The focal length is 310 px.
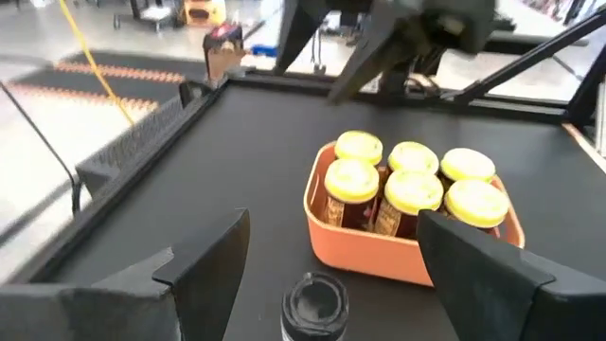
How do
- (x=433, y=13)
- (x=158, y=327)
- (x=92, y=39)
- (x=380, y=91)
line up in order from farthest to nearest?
(x=92, y=39) > (x=380, y=91) > (x=433, y=13) > (x=158, y=327)

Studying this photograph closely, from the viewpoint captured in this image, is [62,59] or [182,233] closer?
[182,233]

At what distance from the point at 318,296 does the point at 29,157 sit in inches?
90.06

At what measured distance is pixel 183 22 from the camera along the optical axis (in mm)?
3922

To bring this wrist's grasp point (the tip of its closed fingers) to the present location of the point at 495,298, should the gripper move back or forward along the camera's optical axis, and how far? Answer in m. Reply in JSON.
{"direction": "back", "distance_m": 0.041}

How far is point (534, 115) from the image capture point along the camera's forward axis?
613 mm

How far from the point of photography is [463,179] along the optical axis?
0.291 meters

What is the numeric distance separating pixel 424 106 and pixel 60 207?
1.723 metres

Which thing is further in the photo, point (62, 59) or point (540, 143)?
point (62, 59)

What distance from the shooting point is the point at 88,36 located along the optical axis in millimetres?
3500

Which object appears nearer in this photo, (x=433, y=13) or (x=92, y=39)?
(x=433, y=13)

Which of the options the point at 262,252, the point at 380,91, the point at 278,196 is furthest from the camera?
the point at 380,91

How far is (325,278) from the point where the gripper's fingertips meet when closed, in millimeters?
113

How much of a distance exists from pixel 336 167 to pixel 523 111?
53.1 centimetres

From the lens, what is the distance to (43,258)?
317mm

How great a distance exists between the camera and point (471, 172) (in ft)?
0.977

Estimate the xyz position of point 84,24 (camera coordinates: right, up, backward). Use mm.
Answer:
(-2790, 1891, -3834)

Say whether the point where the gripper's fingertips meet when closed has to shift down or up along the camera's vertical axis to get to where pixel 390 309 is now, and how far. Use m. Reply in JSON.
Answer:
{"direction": "down", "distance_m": 0.116}

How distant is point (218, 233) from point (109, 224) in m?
0.365

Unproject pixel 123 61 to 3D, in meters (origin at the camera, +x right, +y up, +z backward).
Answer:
(-1.786, 1.106, -2.984)

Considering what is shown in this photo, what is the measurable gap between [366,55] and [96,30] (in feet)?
15.154

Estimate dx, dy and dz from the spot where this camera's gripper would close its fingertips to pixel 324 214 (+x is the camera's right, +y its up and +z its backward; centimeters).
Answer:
(1.1, -2.8, -24.3)

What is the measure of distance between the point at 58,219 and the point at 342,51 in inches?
115.25

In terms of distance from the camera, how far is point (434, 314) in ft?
0.987

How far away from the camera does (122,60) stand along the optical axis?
3004 millimetres

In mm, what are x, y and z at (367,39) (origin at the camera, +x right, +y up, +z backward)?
(41, 88, -201)

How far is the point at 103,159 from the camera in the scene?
910 mm
